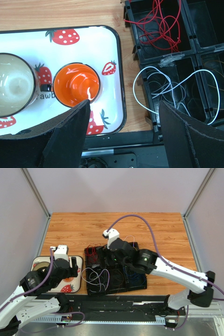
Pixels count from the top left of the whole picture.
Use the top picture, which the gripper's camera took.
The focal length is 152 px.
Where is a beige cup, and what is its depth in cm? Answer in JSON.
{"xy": [3, 84], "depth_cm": 33.8}
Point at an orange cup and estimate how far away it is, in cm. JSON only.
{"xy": [75, 84], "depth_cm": 35.9}
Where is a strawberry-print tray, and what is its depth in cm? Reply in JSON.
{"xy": [89, 52], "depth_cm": 37.8}
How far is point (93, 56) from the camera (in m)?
0.378
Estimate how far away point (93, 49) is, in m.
0.379
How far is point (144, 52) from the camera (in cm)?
38.5
